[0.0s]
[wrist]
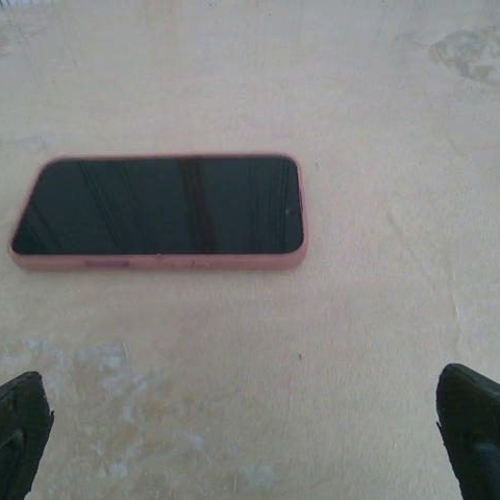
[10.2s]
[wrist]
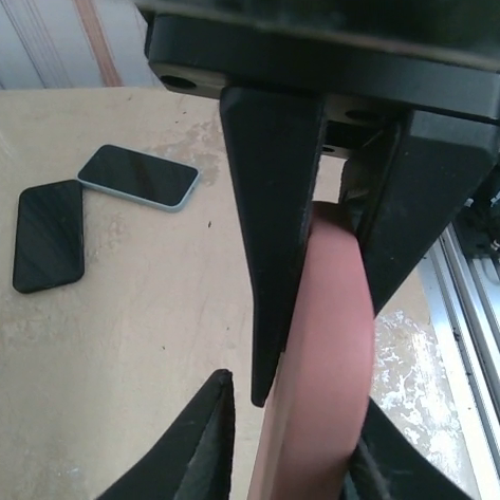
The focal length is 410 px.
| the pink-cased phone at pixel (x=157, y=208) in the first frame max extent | 15 centimeters |
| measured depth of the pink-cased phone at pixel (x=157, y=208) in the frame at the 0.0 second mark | 21 centimeters |
